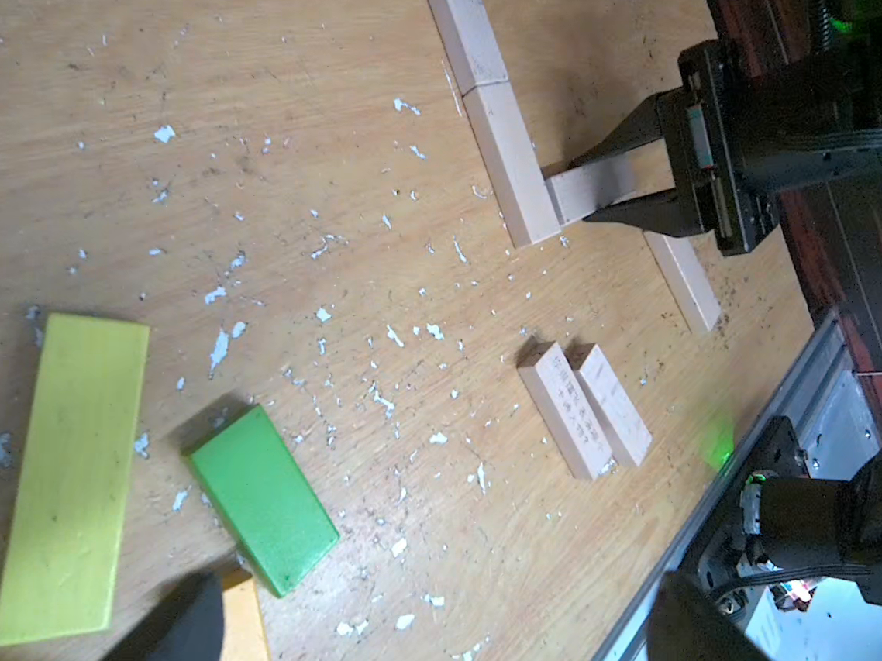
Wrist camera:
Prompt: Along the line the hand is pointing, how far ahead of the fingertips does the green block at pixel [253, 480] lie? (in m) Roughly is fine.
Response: 0.08 m

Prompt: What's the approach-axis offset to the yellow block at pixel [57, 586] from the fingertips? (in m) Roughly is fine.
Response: 0.04 m

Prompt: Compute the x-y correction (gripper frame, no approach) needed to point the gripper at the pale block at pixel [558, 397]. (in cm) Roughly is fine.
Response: 8 cm to the right / 9 cm down

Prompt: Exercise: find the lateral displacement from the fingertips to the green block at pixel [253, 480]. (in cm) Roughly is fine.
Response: 6 cm to the left

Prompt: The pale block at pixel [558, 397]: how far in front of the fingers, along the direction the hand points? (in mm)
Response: 176 mm

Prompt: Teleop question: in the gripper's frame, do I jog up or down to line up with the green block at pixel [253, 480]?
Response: Down

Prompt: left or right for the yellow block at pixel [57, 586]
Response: Left

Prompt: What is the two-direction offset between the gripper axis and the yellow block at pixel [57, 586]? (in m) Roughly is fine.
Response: 0.11 m to the left / 0.05 m down

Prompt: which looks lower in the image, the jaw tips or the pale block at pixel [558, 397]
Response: The jaw tips

